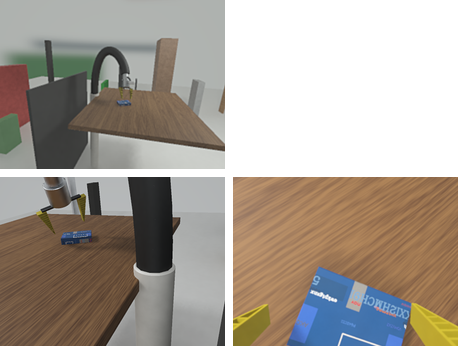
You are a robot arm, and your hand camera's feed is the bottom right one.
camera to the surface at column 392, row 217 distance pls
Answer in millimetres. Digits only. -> 202
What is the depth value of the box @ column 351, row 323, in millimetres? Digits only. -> 143
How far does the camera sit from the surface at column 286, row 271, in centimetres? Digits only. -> 16.4
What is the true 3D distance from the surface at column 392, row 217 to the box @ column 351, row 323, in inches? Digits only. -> 5.3
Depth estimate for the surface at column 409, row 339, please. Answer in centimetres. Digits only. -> 17.2
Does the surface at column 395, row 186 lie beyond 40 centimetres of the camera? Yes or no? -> No.
